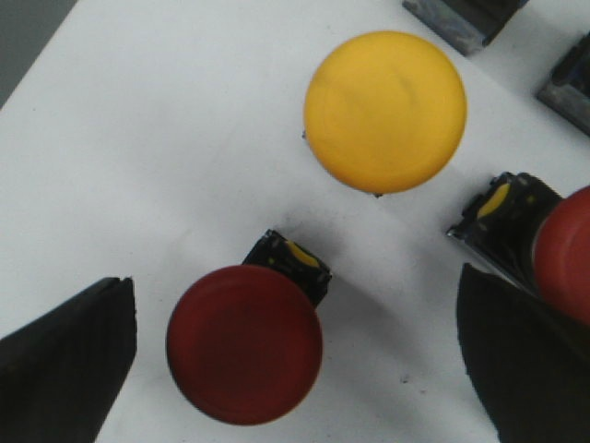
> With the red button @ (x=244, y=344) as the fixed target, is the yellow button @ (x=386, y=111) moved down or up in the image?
Down.
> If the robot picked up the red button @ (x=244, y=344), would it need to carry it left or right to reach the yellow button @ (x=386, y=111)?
Right.
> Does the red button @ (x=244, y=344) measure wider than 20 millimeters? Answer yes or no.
Yes.
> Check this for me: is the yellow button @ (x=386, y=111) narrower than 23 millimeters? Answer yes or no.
No.
